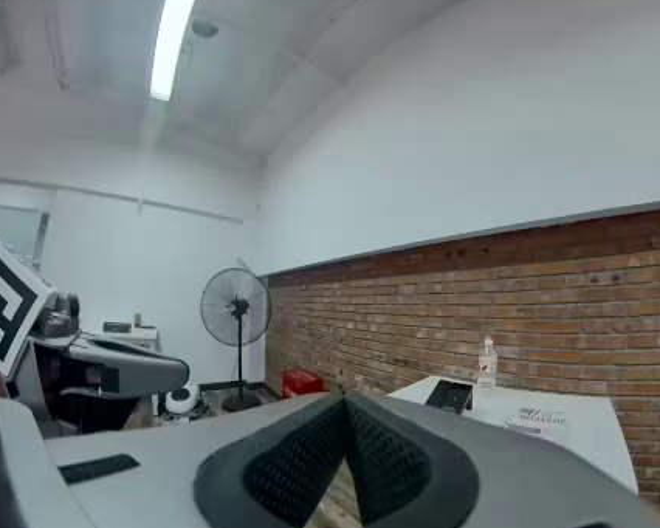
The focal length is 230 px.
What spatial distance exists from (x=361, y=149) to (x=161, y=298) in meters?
2.568

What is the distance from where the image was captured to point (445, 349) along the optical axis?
1.044 metres

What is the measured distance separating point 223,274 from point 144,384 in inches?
109.19

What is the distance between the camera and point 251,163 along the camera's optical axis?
3.223 m

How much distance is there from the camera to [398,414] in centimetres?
8.4

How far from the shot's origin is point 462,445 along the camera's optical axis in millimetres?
58

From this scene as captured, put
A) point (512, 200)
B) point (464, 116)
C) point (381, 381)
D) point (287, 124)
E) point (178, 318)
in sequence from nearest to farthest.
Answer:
1. point (512, 200)
2. point (464, 116)
3. point (381, 381)
4. point (178, 318)
5. point (287, 124)

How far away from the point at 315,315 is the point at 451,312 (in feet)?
4.008

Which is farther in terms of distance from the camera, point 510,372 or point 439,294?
point 439,294

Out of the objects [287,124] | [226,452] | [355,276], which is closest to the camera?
[226,452]

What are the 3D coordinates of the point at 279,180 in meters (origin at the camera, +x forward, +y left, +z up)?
(2.730, 0.608, 1.007)

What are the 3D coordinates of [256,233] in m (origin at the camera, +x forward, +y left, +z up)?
(3.120, 0.999, 0.425)

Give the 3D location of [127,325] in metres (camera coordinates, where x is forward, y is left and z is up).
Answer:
(2.028, 2.162, -0.626)

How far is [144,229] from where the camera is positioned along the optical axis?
7.674 ft

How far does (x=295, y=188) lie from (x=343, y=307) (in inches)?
53.08

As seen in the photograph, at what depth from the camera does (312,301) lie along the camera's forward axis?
2.079m

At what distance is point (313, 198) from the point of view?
2004 millimetres

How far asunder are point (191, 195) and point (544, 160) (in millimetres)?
3296

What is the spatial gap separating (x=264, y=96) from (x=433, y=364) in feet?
9.403

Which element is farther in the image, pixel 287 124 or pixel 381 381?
pixel 287 124

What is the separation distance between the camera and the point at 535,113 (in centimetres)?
68.8

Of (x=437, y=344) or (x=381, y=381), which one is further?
(x=381, y=381)

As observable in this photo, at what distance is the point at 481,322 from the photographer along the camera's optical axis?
3.043 feet
